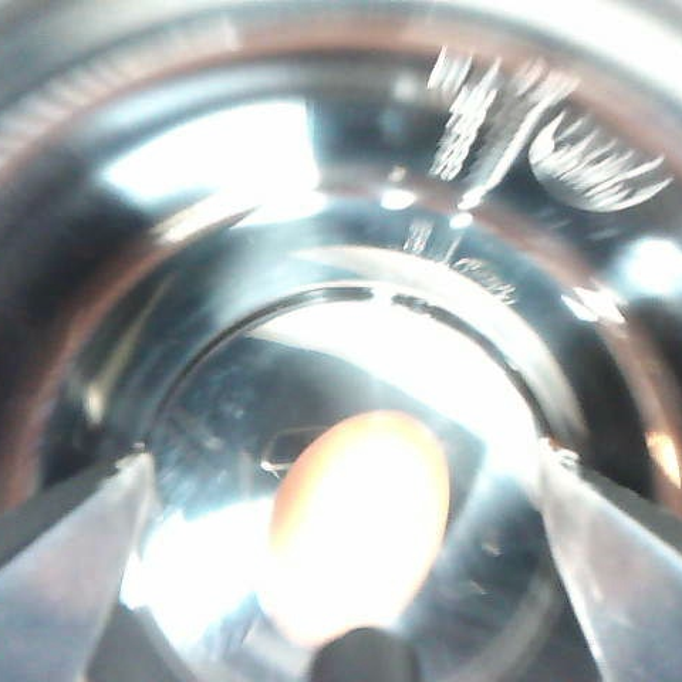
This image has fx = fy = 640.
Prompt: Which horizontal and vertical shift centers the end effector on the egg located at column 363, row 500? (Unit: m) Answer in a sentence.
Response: The lateral and vertical move bringing the gripper in line with the egg located at column 363, row 500 is 0.002 m right and 0.023 m down.

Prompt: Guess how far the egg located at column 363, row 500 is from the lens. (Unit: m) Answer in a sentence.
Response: The depth of the egg located at column 363, row 500 is 0.160 m.

